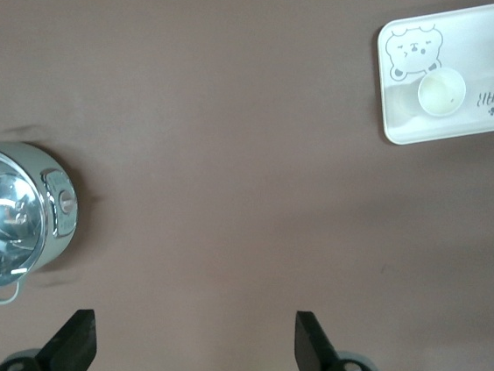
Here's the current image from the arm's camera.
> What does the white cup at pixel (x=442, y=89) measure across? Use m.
Best guess: 0.081m.
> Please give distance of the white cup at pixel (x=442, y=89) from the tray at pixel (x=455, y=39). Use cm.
Looks like 13.0cm.
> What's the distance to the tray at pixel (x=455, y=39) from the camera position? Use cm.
It's 61.2cm away.
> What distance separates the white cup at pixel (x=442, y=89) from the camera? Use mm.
About 564mm from the camera.
